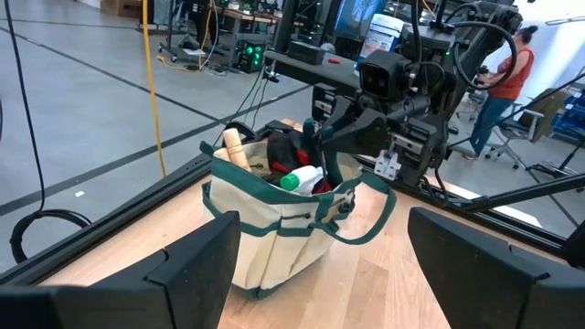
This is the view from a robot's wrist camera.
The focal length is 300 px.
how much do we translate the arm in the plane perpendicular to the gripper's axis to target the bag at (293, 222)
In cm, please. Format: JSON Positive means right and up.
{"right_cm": -1.2, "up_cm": -9.6}
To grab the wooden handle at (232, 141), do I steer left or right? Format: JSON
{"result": "left"}
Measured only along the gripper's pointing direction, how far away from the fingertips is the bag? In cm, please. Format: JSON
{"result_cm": 16.1}
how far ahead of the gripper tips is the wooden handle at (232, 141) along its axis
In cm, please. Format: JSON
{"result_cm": 21.5}
